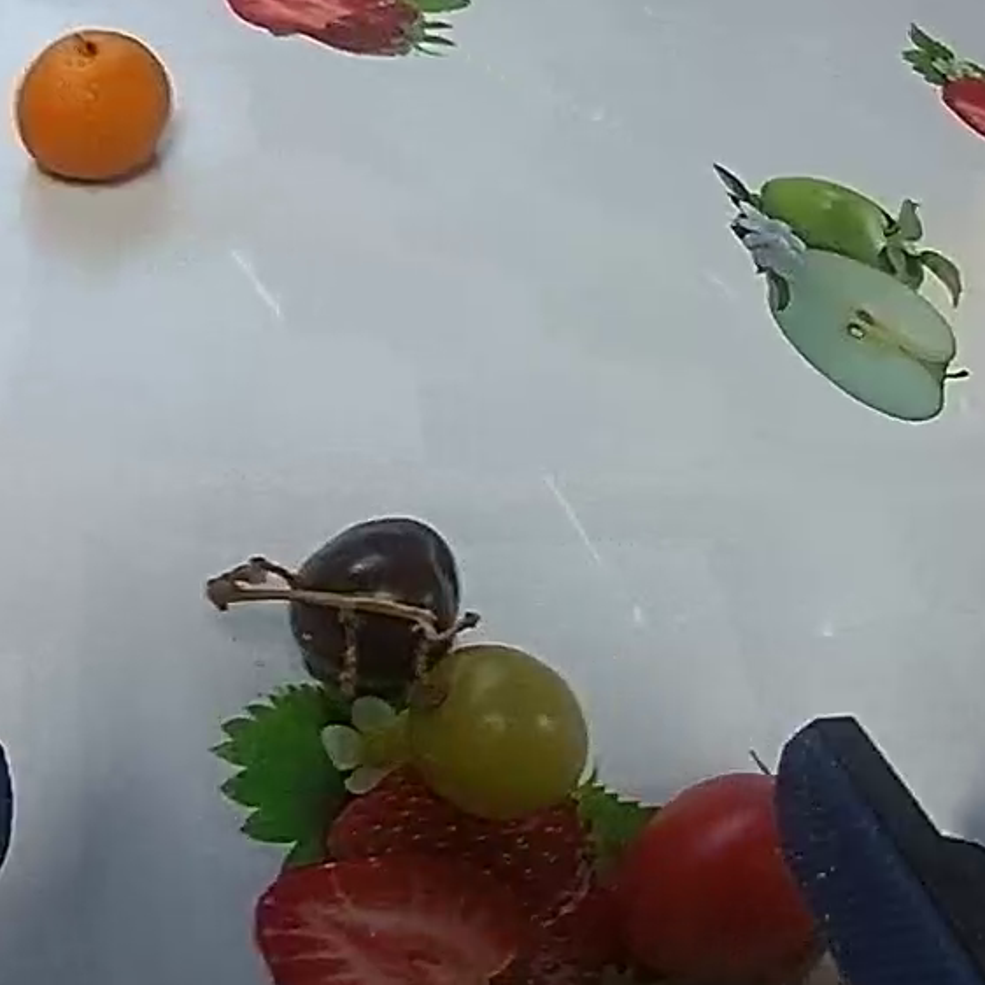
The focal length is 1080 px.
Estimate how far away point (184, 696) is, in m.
0.167
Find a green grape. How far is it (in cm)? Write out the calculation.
Pixel: (509, 740)
Opposite edges: (458, 807), (546, 664)
Apparent size = √((546 − 458)² + (807 − 664)²) = 168 px
Actual size ≈ 2.5 cm
Distance from the camera = focal length × actual size / apparent size = 1080 × 2.5 / 168 = 16.1 cm
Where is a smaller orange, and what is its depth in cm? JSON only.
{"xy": [99, 92], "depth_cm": 22.0}
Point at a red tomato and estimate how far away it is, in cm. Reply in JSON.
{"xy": [712, 907], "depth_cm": 13.6}
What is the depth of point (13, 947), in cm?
13.6
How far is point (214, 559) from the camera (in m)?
0.184
